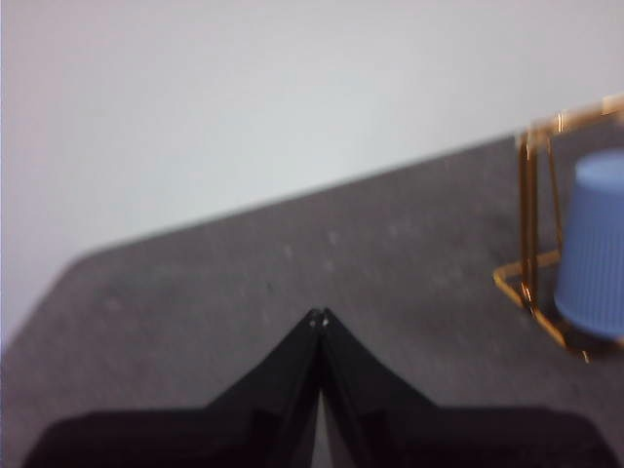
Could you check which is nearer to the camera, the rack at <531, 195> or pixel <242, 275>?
rack at <531, 195>

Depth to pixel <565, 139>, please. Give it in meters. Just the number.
0.69

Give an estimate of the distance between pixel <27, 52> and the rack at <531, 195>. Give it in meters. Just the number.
0.67

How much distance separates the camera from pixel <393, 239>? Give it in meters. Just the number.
0.56

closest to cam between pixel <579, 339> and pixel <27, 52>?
pixel <579, 339>

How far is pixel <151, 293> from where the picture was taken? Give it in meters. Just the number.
0.59

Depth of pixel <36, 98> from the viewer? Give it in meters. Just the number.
0.64

